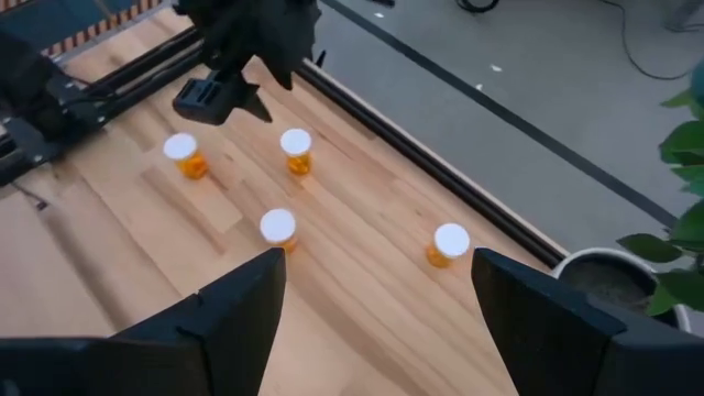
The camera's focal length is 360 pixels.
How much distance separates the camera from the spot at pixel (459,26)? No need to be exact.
2.0 m.
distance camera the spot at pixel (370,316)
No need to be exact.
0.5 m.
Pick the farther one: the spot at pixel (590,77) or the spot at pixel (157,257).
The spot at pixel (590,77).
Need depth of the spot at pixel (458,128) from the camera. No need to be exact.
1.7 m.
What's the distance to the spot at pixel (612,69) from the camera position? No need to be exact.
1.9 m.
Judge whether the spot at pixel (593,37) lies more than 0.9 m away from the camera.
Yes.
